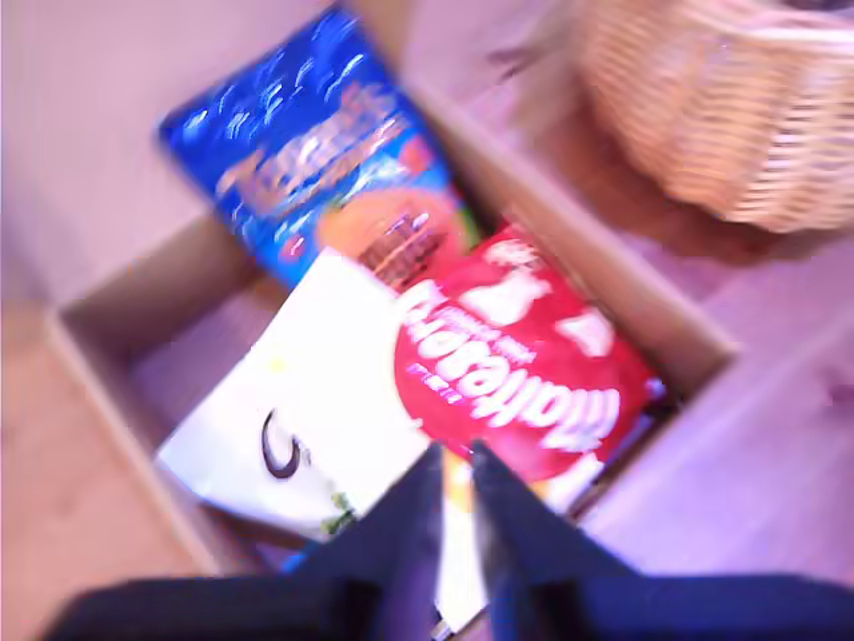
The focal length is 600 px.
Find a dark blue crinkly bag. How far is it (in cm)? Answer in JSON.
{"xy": [312, 154], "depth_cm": 27.1}
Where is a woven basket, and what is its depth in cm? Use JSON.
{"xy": [725, 96], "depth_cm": 25.3}
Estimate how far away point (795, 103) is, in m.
0.239
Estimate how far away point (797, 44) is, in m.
0.224
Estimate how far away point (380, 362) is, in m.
0.246
